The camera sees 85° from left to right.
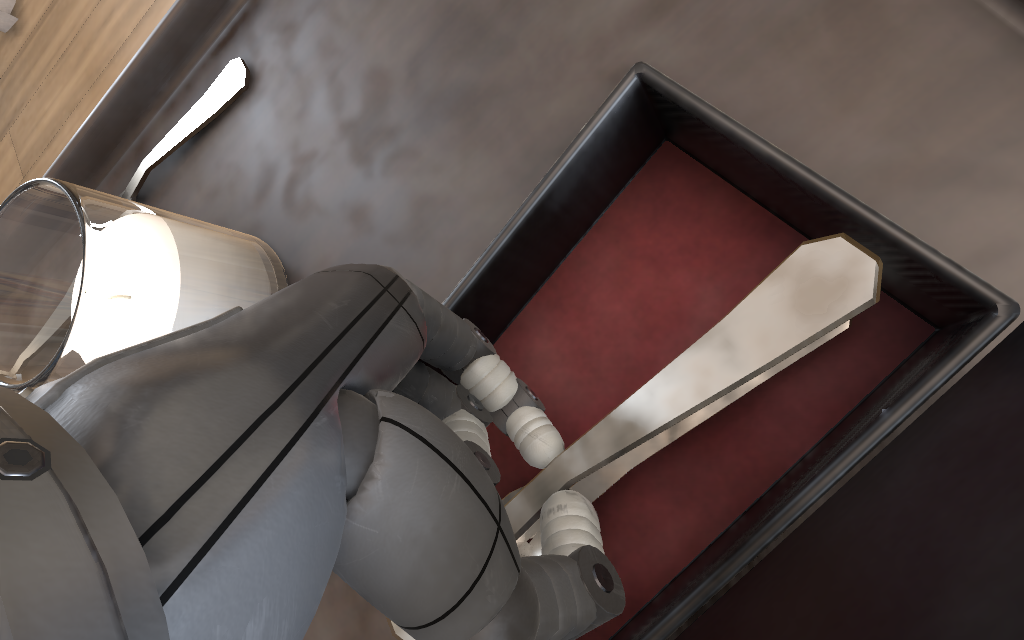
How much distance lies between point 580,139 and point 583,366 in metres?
0.079

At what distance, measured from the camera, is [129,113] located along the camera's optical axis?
1.088 ft

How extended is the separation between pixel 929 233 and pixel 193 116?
1.125ft

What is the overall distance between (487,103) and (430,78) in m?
0.034

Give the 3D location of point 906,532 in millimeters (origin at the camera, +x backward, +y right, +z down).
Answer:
(-93, 65, 35)

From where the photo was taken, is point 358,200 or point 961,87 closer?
point 961,87

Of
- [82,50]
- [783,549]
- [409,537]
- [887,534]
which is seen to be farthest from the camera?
[82,50]

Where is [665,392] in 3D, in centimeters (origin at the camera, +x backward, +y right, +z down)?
(-13.2, 3.6, 1.7)

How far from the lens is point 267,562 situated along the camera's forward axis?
0.185 feet

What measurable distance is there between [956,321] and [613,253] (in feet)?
0.325

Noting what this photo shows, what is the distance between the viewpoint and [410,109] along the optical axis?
0.828ft

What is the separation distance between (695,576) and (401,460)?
11.2cm

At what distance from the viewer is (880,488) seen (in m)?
0.110

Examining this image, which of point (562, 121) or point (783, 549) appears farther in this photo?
point (562, 121)

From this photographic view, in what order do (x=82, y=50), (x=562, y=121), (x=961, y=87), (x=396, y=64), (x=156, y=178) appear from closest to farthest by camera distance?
(x=961, y=87) < (x=562, y=121) < (x=396, y=64) < (x=156, y=178) < (x=82, y=50)

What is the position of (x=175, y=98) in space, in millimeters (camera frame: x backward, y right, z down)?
(-329, -197, -130)

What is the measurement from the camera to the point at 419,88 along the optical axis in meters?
0.252

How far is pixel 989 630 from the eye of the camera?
6.5 centimetres

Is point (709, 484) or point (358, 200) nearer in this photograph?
point (709, 484)

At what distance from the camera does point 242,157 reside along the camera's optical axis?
0.298 m

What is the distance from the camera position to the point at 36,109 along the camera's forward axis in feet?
4.859

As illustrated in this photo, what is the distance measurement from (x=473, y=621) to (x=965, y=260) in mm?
168

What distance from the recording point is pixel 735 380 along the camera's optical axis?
0.406ft
